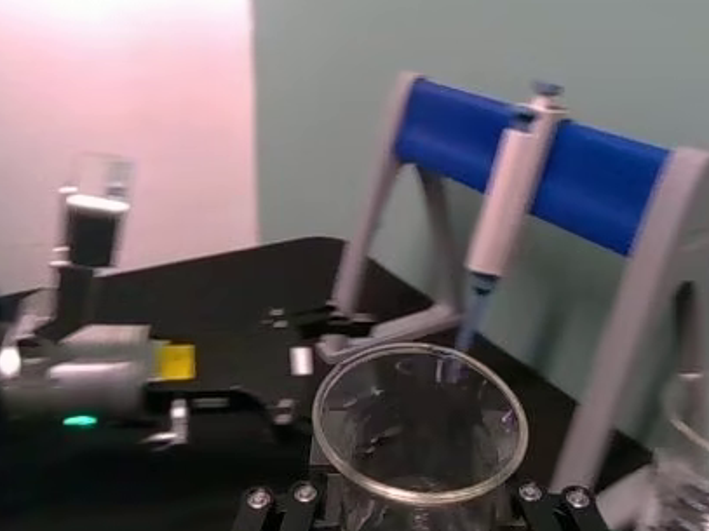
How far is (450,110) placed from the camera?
54.6 centimetres

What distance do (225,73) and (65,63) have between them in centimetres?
23.6

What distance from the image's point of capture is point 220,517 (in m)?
0.488

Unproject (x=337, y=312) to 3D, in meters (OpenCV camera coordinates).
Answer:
(-0.012, 0.032, 0.477)

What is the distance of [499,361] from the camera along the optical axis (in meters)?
0.680

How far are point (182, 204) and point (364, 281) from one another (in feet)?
1.423

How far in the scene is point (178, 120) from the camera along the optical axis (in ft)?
3.507

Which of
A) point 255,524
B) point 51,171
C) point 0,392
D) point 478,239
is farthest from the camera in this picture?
point 51,171

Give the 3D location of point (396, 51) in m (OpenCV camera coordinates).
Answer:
(0.047, -0.242, 0.760)

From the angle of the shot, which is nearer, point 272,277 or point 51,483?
point 51,483

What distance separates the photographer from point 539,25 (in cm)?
57.3

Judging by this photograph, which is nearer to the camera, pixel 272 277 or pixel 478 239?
pixel 478 239

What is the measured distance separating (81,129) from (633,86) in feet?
2.586

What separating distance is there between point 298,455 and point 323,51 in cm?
55.9

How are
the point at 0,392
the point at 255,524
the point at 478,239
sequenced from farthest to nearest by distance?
the point at 478,239 → the point at 0,392 → the point at 255,524

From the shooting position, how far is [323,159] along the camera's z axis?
96.2 cm

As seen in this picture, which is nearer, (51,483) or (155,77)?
(51,483)

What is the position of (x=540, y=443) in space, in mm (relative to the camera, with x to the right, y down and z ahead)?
(155, 147, 571)

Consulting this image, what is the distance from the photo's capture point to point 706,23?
44.5 cm

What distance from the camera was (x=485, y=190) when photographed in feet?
1.688

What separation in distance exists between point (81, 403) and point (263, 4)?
782 mm

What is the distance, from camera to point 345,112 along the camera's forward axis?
882 millimetres

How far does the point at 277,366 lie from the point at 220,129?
2.474 feet
